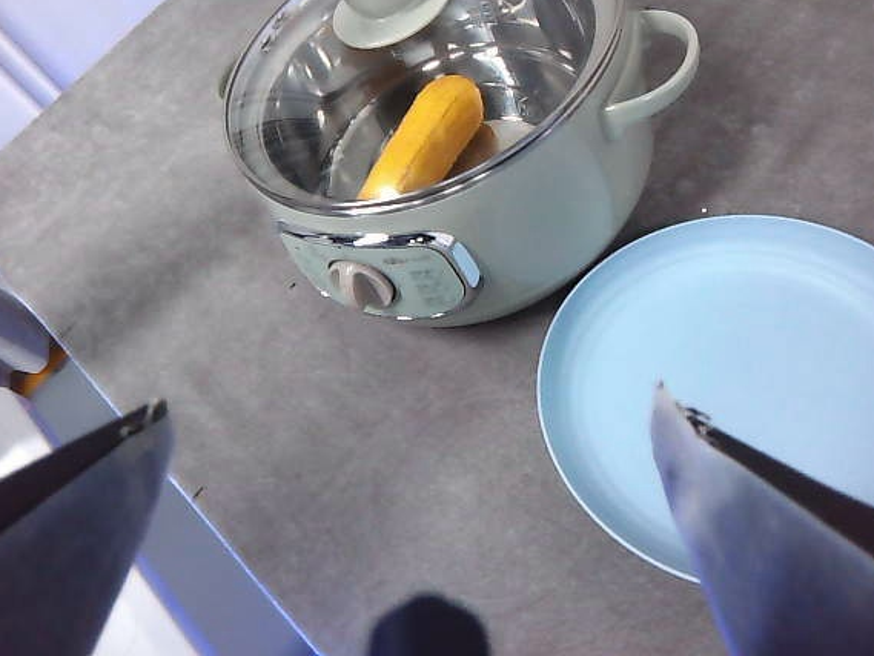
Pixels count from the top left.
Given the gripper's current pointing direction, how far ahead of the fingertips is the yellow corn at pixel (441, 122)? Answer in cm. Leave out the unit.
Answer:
32.3
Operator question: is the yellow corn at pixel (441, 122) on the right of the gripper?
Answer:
Yes.
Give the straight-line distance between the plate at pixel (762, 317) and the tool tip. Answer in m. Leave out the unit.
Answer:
0.303
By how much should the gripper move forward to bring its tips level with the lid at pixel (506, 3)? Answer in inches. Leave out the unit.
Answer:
14.1
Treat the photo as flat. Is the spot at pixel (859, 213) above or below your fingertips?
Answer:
Above.
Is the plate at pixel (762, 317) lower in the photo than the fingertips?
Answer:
No.
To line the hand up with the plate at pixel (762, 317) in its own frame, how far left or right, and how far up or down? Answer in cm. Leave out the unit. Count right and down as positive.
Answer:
(18.6, 7.9)
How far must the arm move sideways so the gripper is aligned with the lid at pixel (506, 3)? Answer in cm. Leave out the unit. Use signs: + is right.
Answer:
5.7
